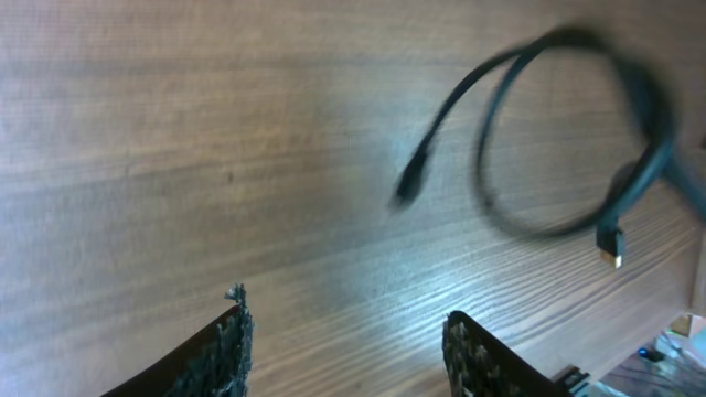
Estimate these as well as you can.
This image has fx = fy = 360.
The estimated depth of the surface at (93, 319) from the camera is 7.8in.
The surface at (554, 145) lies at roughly 14.9in from the camera.
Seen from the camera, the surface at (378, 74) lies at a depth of 10.2in.
